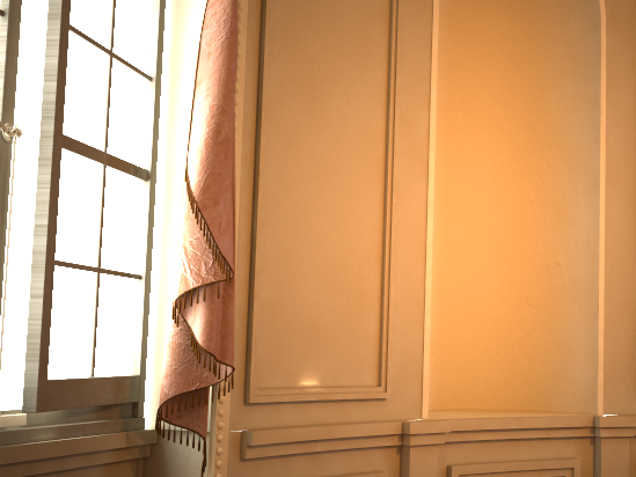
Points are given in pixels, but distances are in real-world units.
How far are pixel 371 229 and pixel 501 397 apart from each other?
1285 mm

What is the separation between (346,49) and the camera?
3.75 meters

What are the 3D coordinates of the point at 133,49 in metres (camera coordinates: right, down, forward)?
(-0.56, -0.58, 3.24)

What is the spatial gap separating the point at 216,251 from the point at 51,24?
768mm

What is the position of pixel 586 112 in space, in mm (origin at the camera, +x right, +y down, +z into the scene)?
(1215, -571, 4556)

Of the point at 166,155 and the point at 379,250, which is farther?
the point at 379,250

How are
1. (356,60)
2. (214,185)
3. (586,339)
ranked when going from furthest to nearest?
(586,339) → (356,60) → (214,185)

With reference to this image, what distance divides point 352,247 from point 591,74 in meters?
1.59

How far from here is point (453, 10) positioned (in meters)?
4.71

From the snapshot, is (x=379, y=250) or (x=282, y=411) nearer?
(x=282, y=411)

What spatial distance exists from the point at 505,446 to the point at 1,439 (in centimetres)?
213

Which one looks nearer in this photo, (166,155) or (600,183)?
(166,155)

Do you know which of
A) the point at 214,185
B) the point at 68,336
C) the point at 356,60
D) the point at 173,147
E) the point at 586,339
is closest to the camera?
the point at 68,336

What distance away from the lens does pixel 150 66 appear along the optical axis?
3354 millimetres

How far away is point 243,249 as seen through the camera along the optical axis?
10.9 ft

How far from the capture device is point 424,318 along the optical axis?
3.93 m

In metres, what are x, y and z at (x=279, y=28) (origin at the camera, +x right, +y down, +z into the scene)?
(-0.12, -0.70, 3.49)

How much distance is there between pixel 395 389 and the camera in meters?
3.82

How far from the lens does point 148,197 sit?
130 inches

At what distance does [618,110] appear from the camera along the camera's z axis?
14.8ft

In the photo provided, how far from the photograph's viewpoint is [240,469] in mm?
3267

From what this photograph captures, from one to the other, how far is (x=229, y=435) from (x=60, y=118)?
43.6 inches

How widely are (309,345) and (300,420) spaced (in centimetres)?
26
